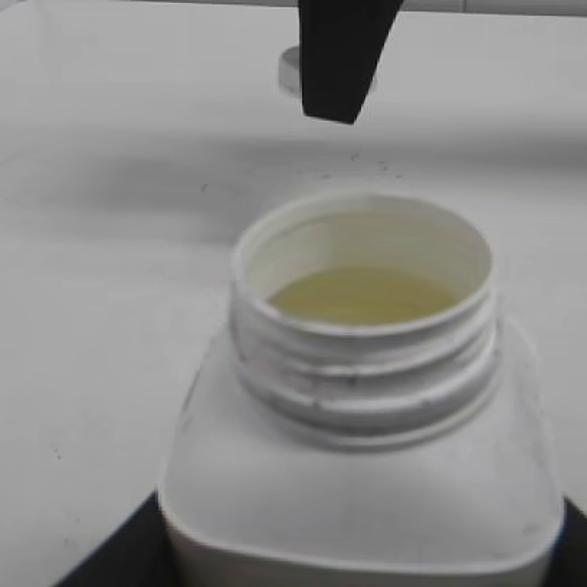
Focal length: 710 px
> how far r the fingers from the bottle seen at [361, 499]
The gap from the gripper tips to the bottle seen at [361, 499] is around 33 mm.
